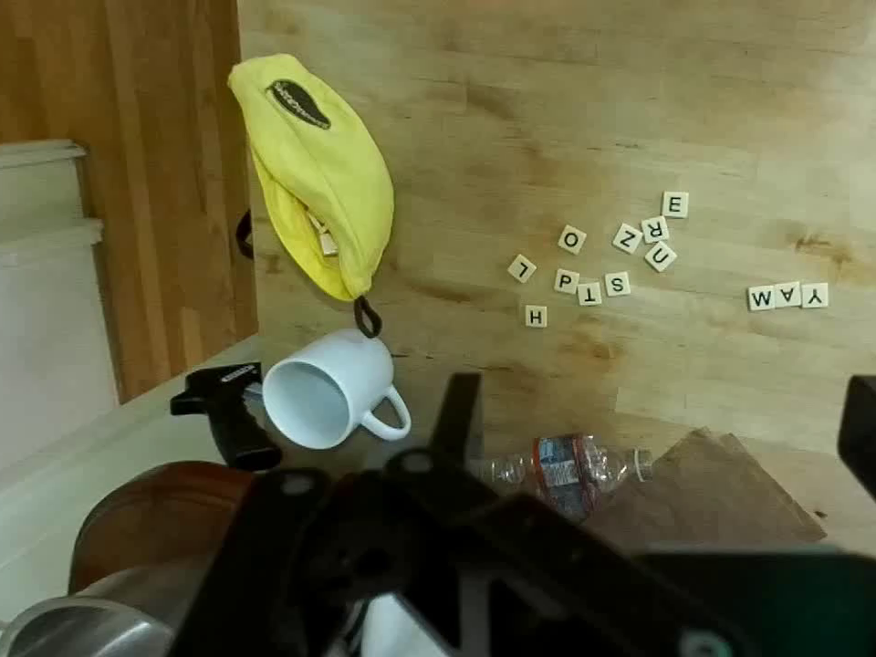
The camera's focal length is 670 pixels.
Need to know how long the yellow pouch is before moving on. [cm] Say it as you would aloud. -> twenty centimetres
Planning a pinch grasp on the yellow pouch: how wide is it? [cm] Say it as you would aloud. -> ten centimetres
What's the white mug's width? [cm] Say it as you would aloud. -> eleven centimetres
